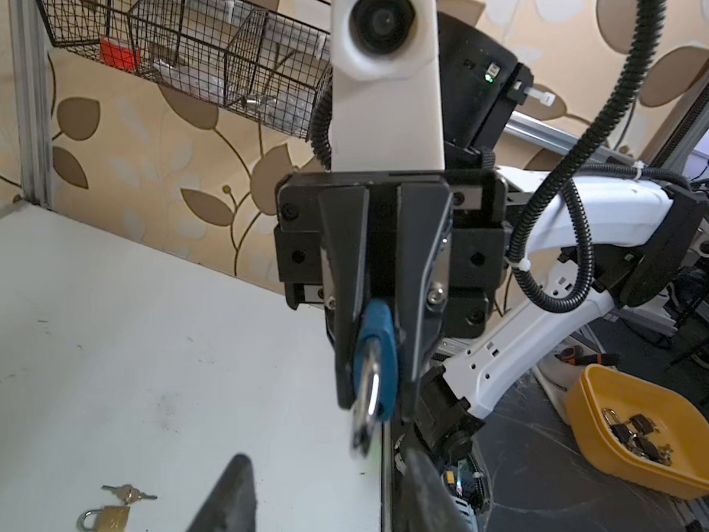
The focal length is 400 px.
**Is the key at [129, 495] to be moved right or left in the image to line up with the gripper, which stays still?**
Right.

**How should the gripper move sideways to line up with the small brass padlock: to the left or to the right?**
Left.

